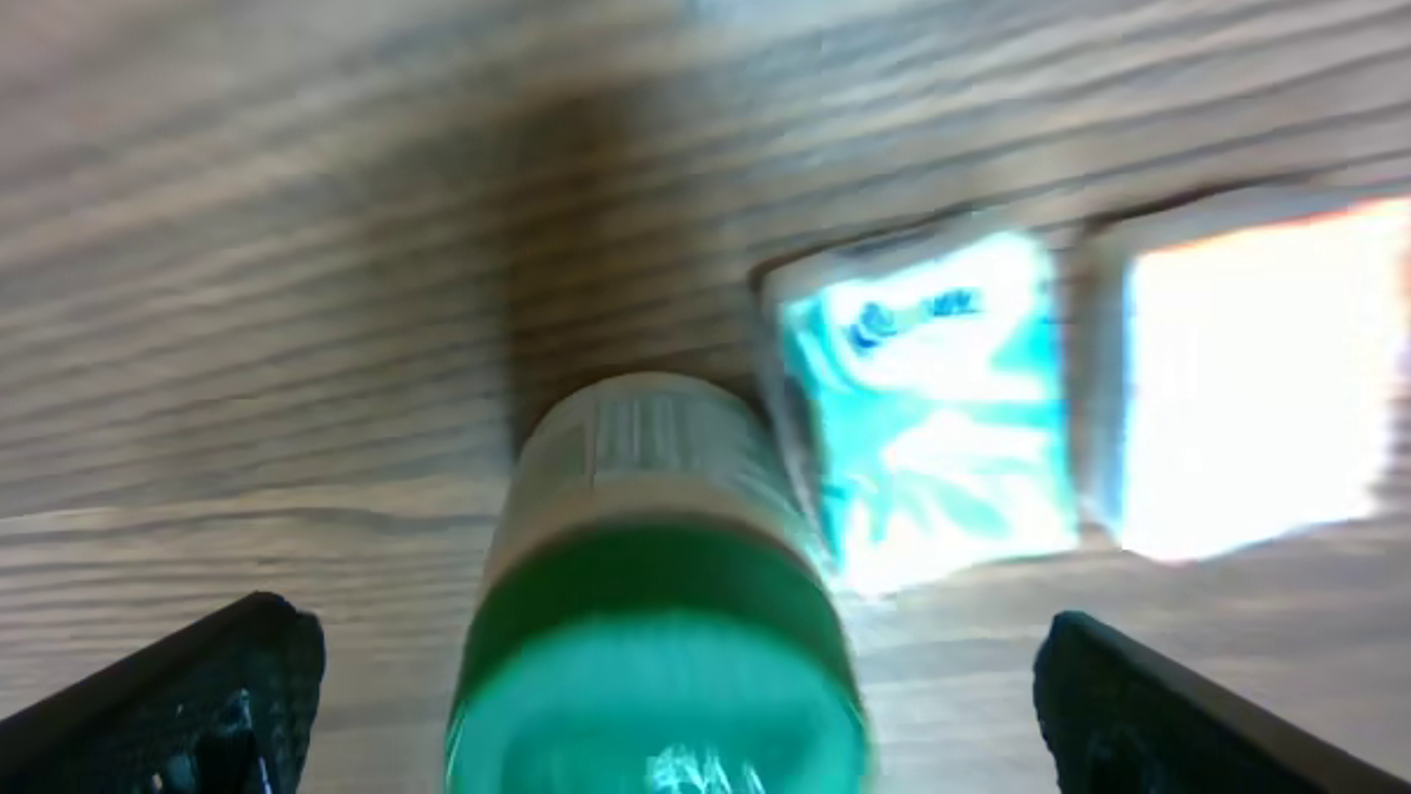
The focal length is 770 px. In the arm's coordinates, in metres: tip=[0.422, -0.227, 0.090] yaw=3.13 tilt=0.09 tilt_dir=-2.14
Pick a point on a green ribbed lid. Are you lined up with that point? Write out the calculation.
Green ribbed lid: pixel (658, 677)
Going straight down, the gripper lands at: (663, 555)
Offset right in the image: about -0.002 m
Offset up in the image: about -0.014 m
Image right, in the arm's axes = (cos(yaw), sin(yaw)) = (cos(3.13), sin(3.13)) = (-1.000, 0.012)
Image up, in the arm's axes = (-sin(yaw), cos(yaw)) = (-0.012, -1.000)
Move = offset right * image right + offset up * image up = -0.002 * (-1.000, 0.012) + (-0.014) * (-0.012, -1.000) = (0.002, 0.014) m
New position = tip + move = (0.422, -0.227) + (0.002, 0.014) = (0.424, -0.213) m
Length of the move = sqrt(0.002^2 + 0.014^2) = 0.014 m
Lined up (within 0.02 m)? 0.014 < 0.02, so yes
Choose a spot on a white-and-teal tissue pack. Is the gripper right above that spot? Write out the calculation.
White-and-teal tissue pack: pixel (914, 358)
Going straight down, the gripper lands at: (663, 555)
Offset right in the image: about 0.050 m
Offset up in the image: about 0.014 m
Image right, in the arm's axes = (cos(yaw), sin(yaw)) = (cos(3.13), sin(3.13)) = (-1.000, 0.012)
Image up, in the arm's axes = (-sin(yaw), cos(yaw)) = (-0.012, -1.000)
Move = offset right * image right + offset up * image up = 0.050 * (-1.000, 0.012) + 0.014 * (-0.012, -1.000) = (-0.050, -0.013) m
New position = tip + move = (0.422, -0.227) + (-0.050, -0.013) = (0.372, -0.240) m
Length of the move = sqrt((-0.050)^2 + (-0.013)^2) = 0.052 m
Lined up (within 0.02 m)? 0.052 >= 0.02, so no
